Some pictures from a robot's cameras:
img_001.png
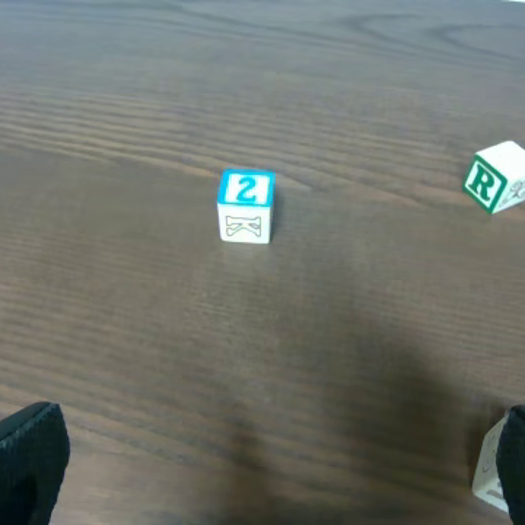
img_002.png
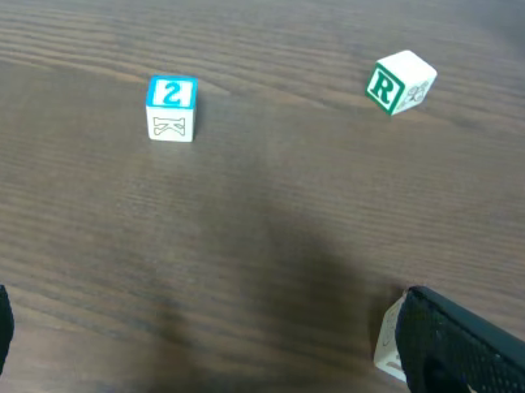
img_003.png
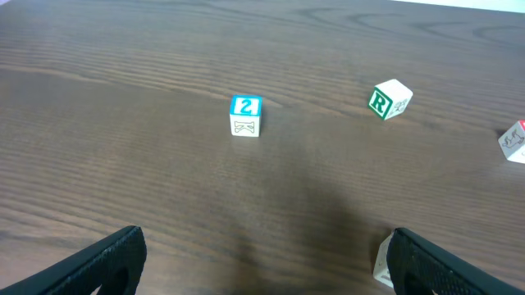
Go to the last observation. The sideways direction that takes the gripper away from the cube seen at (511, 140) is left.
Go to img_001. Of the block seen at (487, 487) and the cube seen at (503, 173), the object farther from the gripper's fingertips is the cube.
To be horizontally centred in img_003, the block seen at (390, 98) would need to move left.
